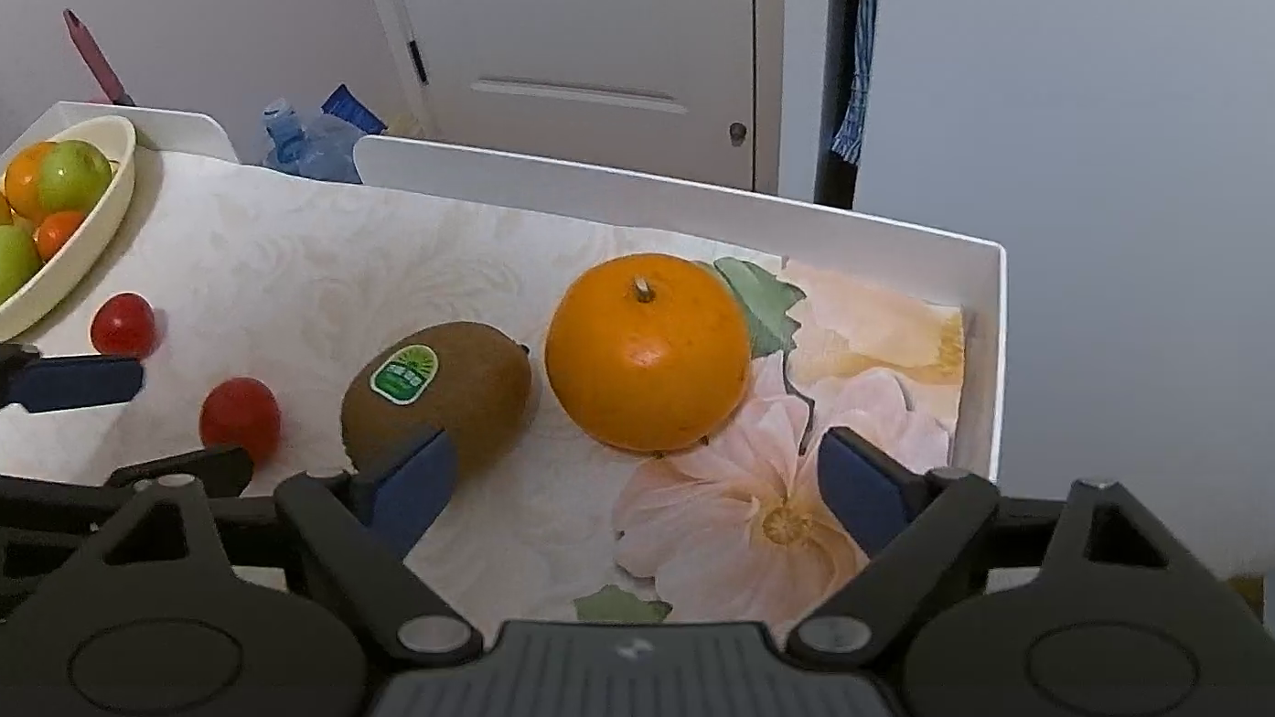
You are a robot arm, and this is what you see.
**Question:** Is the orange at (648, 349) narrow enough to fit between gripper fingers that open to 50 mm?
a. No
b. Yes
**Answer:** a

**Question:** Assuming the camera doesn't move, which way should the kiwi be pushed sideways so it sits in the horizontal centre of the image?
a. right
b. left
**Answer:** a

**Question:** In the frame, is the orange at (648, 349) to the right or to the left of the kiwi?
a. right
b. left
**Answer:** a

